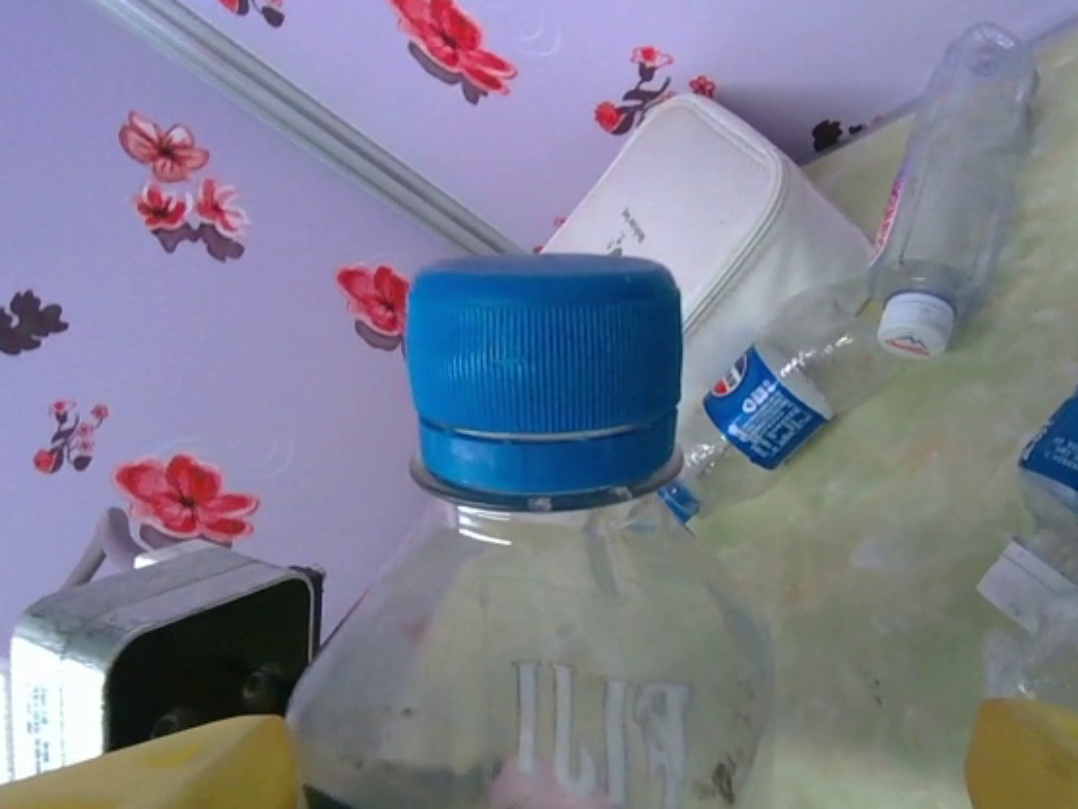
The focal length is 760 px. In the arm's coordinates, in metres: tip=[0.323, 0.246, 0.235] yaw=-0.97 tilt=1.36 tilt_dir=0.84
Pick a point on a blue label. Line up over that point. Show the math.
Blue label: pixel (755, 410)
Where the gripper would land: (630, 745)
Error right in the picture: about -0.071 m (measured parallel to the ground, though from here the point appears right of the landing spot)
Error up in the picture: about 0.251 m
Picture right, in the arm's axes = (cos(yaw), sin(yaw)) = (cos(-0.97), sin(-0.97)) = (0.565, -0.825)
Picture up, in the arm's axes = (-sin(yaw), cos(yaw)) = (0.825, 0.565)
Move = error right * picture right + error up * picture up = -0.071 * (0.565, -0.825) + 0.251 * (0.825, 0.565) = (0.167, 0.200) m
Target = tip + move = (0.323, 0.246) + (0.167, 0.200) = (0.490, 0.446) m
Length of the move = sqrt(0.167^2 + 0.200^2) = 0.261 m
Lined up already (within 0.02 m)? 0.261 >= 0.02, so no
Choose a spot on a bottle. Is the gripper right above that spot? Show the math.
Bottle: pixel (952, 194)
Where the gripper would land: (630, 745)
Error right in the picture: about 0.058 m
Error up in the picture: about 0.300 m
Picture right, in the arm's axes = (cos(yaw), sin(yaw)) = (cos(-0.97), sin(-0.97)) = (0.565, -0.825)
Picture up, in the arm's axes = (-sin(yaw), cos(yaw)) = (0.825, 0.565)
Move = error right * picture right + error up * picture up = 0.058 * (0.565, -0.825) + 0.300 * (0.825, 0.565) = (0.280, 0.122) m
Target = tip + move = (0.323, 0.246) + (0.280, 0.122) = (0.603, 0.368) m
Length of the move = sqrt(0.280^2 + 0.122^2) = 0.305 m
Lined up (within 0.02 m)? 0.305 >= 0.02, so no
